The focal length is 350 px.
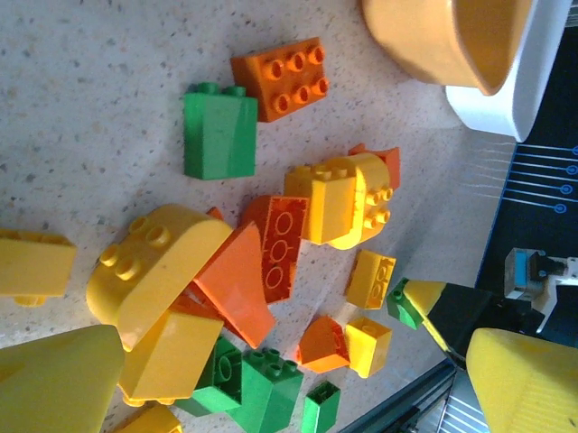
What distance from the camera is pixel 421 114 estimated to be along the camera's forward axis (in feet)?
1.10

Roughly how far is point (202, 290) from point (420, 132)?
0.28 m

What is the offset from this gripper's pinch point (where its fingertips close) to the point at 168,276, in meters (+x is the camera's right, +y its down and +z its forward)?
(-0.049, -0.010, 0.045)

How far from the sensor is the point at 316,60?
181 mm

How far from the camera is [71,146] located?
0.13 meters

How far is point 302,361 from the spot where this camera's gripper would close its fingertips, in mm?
188

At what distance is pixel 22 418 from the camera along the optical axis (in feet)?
0.20

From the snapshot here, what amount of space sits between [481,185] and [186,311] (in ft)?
1.75

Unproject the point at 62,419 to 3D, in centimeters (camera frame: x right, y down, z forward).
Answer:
(-4.6, 4.2, 7.1)

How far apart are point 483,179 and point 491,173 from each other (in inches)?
1.65

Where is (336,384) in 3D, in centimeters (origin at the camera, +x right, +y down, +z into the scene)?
(4.6, 16.3, 33.8)

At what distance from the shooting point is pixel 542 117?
26.59 inches

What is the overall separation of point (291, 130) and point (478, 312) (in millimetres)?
222

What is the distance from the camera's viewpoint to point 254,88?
16.9cm

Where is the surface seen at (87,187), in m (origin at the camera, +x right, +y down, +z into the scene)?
(-0.080, -0.011, 0.138)

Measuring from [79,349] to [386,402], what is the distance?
47.7cm

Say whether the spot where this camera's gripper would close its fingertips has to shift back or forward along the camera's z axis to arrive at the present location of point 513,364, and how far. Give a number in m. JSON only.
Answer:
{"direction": "back", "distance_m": 0.018}

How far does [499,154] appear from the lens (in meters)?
0.58

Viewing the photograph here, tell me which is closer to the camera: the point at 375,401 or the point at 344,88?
the point at 344,88

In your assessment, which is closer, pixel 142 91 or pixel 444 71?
pixel 142 91

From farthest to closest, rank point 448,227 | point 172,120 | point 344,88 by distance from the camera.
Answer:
point 448,227, point 344,88, point 172,120

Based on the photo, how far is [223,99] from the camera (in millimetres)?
156

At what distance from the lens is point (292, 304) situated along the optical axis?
256 mm

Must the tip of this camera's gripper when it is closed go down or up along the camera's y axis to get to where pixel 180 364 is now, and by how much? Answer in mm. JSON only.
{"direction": "down", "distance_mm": 31}

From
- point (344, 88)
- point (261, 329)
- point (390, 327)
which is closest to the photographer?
point (261, 329)

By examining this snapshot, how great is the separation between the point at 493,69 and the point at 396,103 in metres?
0.08
